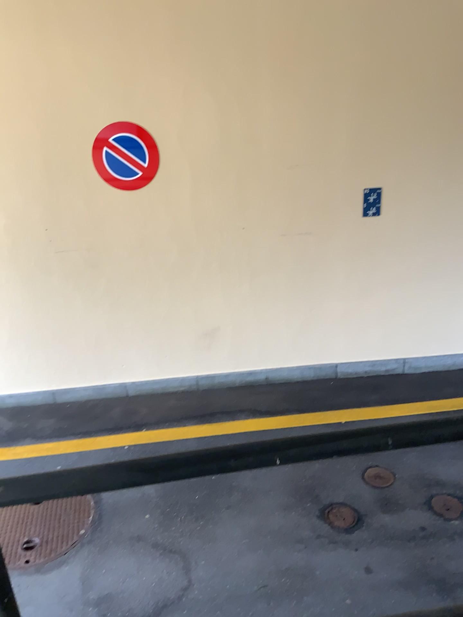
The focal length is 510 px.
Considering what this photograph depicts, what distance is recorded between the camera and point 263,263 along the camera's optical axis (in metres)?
4.26

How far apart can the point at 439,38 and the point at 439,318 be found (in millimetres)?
2222

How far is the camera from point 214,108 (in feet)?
12.4

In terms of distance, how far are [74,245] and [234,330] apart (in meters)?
1.49

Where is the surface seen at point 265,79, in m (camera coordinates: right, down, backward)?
(0.25, -1.62, -3.74)

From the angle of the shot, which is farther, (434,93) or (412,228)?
(412,228)

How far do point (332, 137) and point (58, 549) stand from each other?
11.0 ft

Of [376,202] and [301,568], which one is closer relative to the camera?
[301,568]

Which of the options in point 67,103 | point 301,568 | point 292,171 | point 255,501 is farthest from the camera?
point 292,171

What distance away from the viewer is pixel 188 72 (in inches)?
145

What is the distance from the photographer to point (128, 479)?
2.45 feet

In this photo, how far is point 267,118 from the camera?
3840 millimetres

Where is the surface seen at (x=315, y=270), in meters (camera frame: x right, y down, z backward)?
(0.72, -0.27, -4.31)

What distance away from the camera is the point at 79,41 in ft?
11.7

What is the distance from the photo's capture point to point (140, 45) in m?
3.61

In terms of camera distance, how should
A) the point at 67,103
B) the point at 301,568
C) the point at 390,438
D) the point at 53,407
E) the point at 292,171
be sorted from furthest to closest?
the point at 53,407
the point at 292,171
the point at 67,103
the point at 301,568
the point at 390,438

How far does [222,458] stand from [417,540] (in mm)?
2604

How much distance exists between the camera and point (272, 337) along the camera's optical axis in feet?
14.8

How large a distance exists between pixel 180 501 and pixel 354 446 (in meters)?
2.77

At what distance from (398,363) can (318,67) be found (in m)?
2.55

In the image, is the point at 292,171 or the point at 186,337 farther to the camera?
the point at 186,337

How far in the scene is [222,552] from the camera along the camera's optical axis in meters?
2.89

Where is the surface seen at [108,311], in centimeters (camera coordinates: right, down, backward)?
(-102, 8, -431)
